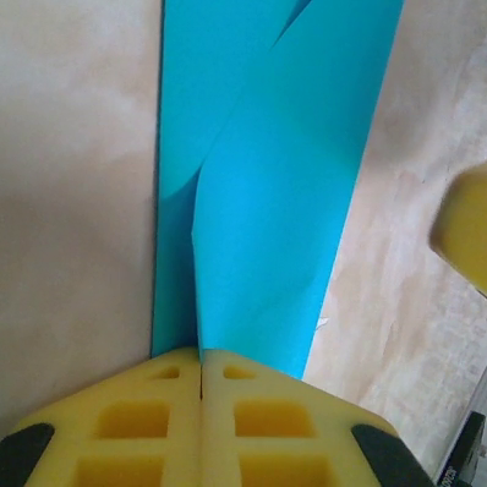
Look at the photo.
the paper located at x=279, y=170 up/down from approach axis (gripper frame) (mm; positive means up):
32
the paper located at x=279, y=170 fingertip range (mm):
44
